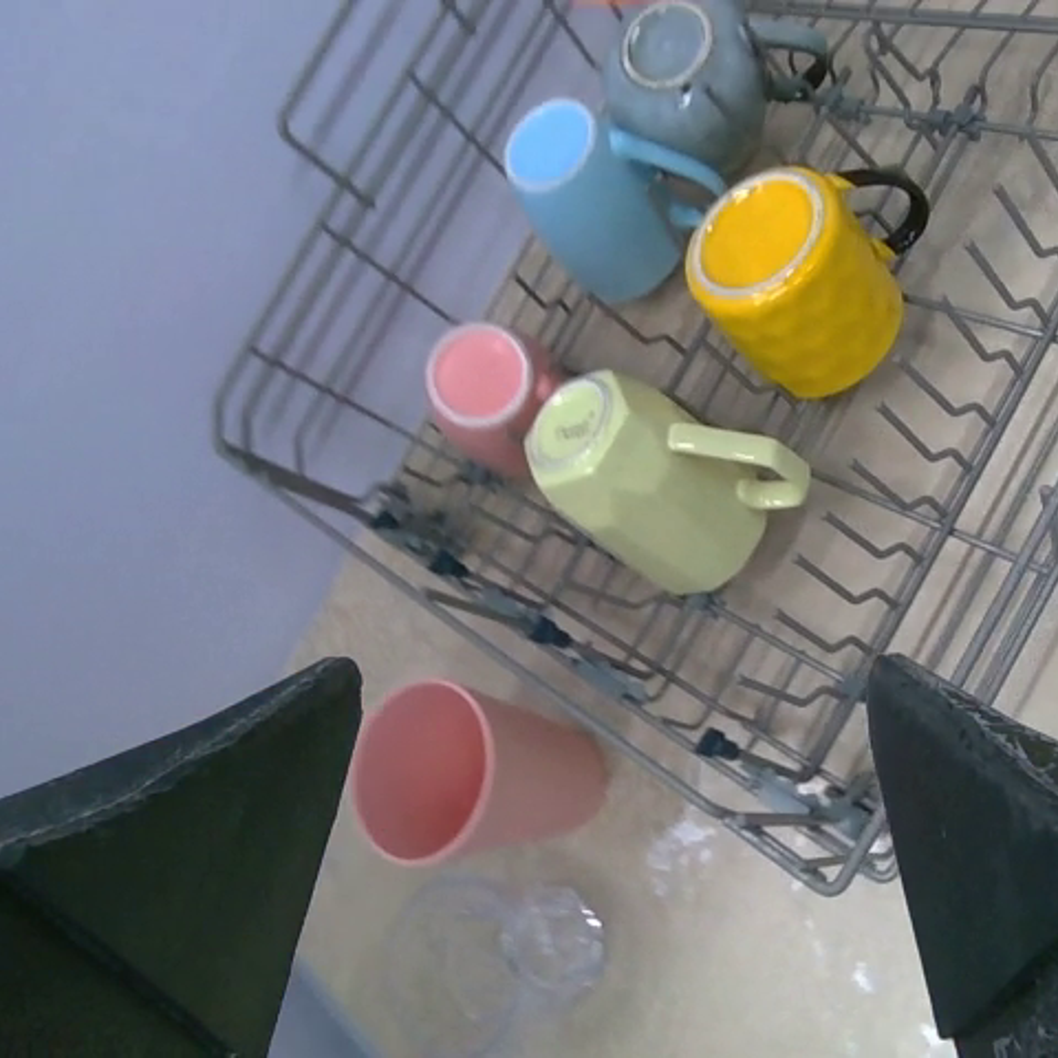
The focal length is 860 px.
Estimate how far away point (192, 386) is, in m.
0.516
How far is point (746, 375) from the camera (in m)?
0.536
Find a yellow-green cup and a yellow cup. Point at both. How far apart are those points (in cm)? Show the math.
Yellow-green cup: at (649, 474), depth ≈ 38.7 cm
Yellow cup: at (792, 276), depth ≈ 38.8 cm
Gap across the image ≈ 11.1 cm
Depth gap = 38.8 − 38.7 = 0.1 cm
Distance = √(gap across the image² + depth gap²) = √(11.1² + 0.1²) = 11.1 cm
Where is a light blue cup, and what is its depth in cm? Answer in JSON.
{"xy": [594, 188], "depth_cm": 46.7}
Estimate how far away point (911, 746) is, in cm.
12.6
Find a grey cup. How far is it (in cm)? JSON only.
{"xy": [693, 78], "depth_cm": 46.9}
